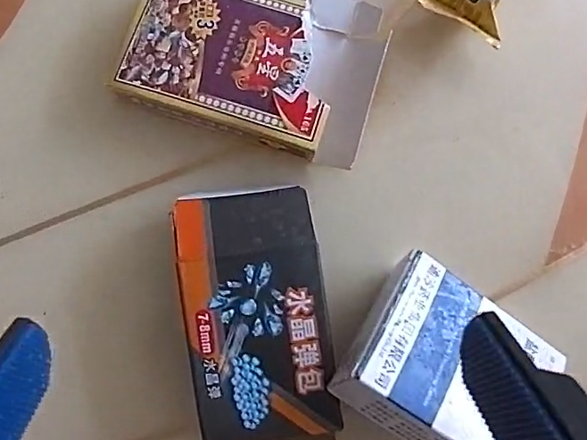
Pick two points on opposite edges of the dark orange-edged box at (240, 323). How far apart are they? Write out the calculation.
Physical size ≈ 5.0 cm
Edge pixels: (186, 332), (326, 311)
Apparent size = sqrt((326 - 186)^2 + (332 - 311)^2) = 142 px
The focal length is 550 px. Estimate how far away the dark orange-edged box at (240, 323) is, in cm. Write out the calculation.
Distance = focal length * physical size / apparent size = 550 * 5.0 / 142 = 19.4 cm
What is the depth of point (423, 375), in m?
0.172
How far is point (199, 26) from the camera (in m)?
0.214
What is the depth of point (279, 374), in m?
0.184
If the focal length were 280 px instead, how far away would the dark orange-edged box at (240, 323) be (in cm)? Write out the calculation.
Distance = focal length * physical size / apparent size = 280 * 5.0 / 142 = 9.9 cm
